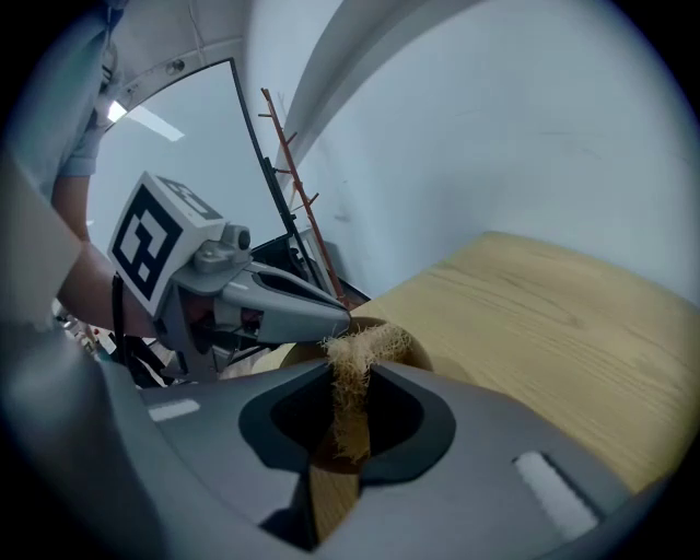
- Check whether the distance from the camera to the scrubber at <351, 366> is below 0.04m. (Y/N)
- N
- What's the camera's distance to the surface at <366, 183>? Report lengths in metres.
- 0.698m
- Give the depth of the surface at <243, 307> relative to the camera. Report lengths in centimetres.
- 9.5cm
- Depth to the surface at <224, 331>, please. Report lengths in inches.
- 4.4in
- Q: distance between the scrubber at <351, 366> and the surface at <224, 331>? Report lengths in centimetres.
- 10.7cm
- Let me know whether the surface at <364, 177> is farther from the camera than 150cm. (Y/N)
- N
